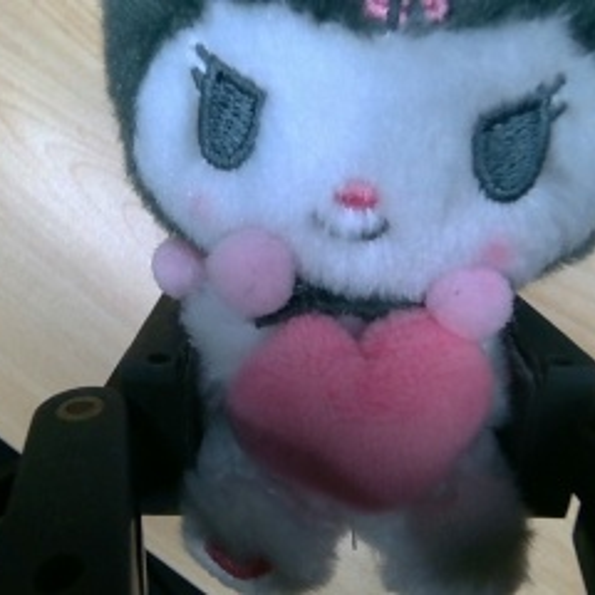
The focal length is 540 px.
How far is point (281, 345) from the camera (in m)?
0.07
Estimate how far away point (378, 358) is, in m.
0.07
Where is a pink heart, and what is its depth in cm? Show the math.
Location: (358, 415)
Edge pixels: (306, 484), (415, 310)
Apparent size = sqrt((415 - 306)^2 + (484 - 310)^2) = 205 px
Physical size ≈ 2.7 cm
Depth = focal length * physical size / apparent size = 540 * 2.7 / 205 = 7.1 cm
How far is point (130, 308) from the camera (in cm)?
25.7
